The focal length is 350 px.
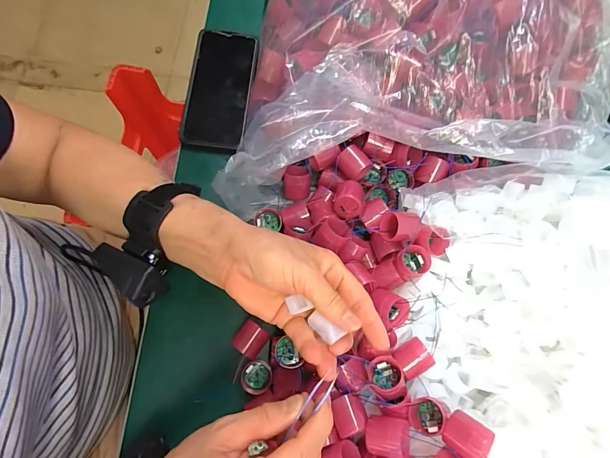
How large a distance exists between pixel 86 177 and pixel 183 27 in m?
1.28

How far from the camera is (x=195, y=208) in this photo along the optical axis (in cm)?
28.4

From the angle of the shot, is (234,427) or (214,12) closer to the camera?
(234,427)

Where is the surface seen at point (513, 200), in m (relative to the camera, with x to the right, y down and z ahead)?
(0.204, -0.028, 0.345)

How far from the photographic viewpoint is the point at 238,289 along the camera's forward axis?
0.27m

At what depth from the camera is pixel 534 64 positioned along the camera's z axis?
0.32 metres

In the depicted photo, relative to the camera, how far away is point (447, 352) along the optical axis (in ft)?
1.15

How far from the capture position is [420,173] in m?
0.39

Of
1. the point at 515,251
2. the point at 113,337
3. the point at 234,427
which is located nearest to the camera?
the point at 234,427

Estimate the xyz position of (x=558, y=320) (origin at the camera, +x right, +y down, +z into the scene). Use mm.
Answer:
(229, 82, 318)

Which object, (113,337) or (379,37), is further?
(113,337)

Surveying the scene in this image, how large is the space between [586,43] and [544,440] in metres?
0.39

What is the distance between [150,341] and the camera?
357 mm

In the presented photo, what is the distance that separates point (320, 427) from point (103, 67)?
4.822ft

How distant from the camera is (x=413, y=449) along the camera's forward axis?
29.9cm

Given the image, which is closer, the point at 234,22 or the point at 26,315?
the point at 26,315

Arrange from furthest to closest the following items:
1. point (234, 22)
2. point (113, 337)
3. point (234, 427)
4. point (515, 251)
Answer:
point (234, 22) > point (113, 337) > point (515, 251) > point (234, 427)

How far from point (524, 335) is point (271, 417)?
24.7 cm

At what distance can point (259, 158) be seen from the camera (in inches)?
11.02

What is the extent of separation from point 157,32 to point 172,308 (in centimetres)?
135.9

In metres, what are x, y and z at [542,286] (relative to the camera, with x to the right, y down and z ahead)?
(0.218, 0.052, 0.323)

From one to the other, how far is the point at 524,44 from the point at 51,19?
166.3 cm

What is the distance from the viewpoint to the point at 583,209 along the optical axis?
1.079ft
